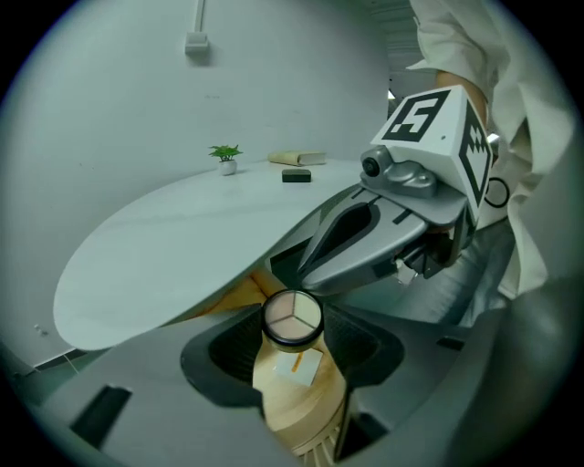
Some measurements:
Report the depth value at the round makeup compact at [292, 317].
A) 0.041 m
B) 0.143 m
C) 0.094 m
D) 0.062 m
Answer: C
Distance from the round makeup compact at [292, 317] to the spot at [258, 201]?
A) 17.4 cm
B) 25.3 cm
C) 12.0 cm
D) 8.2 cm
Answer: A
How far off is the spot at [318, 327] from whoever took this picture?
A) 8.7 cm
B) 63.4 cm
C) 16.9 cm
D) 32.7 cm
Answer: A
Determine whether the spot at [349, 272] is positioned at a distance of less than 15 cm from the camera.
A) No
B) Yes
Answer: B
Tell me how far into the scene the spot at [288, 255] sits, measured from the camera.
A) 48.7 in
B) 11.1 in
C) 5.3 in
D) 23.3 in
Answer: A
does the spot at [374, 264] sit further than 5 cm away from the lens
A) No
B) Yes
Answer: B
